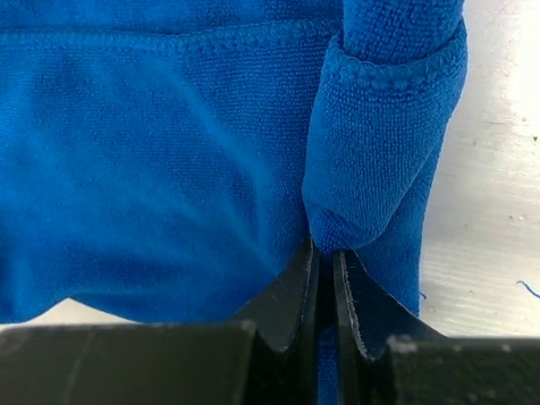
the depth at the blue cloth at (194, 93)? Roughly is fine. around 6 in
